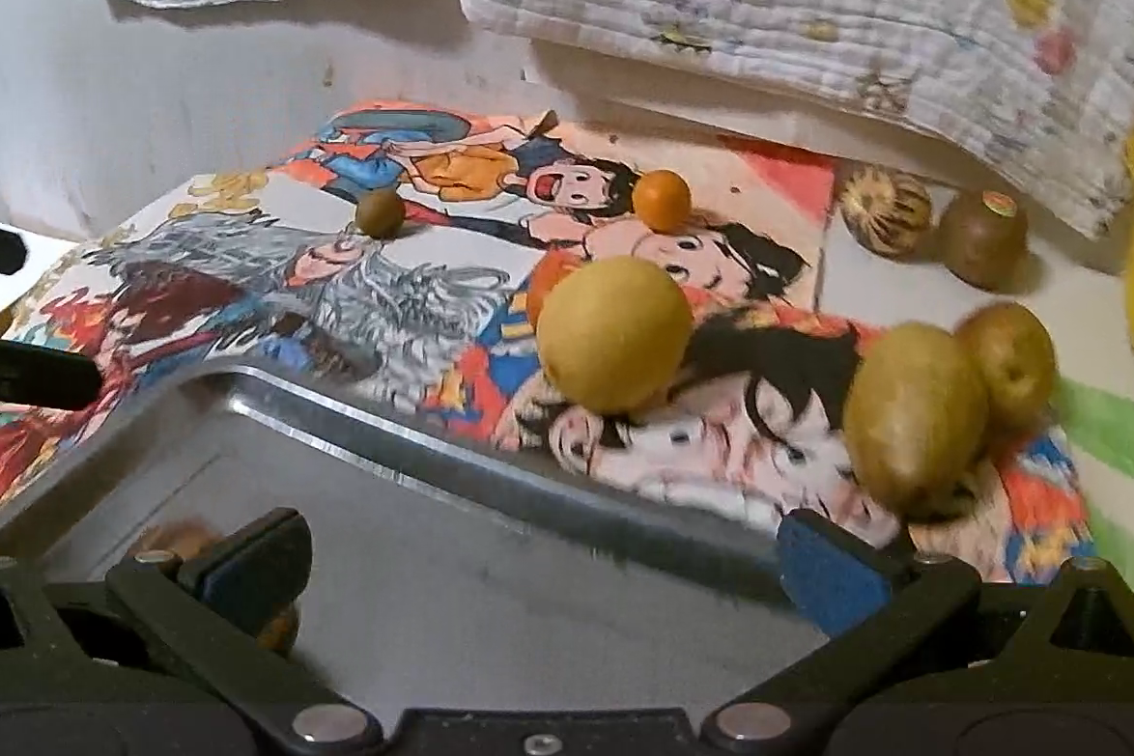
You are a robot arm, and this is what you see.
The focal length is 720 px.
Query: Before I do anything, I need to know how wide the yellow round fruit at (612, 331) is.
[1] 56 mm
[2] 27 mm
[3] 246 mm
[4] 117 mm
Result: [1] 56 mm
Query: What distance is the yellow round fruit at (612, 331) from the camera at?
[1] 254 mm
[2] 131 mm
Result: [1] 254 mm
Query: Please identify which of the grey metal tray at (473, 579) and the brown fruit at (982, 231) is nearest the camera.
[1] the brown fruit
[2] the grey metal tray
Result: [2] the grey metal tray
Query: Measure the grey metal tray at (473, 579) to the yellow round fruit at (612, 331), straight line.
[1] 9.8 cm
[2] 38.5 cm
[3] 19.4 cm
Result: [1] 9.8 cm
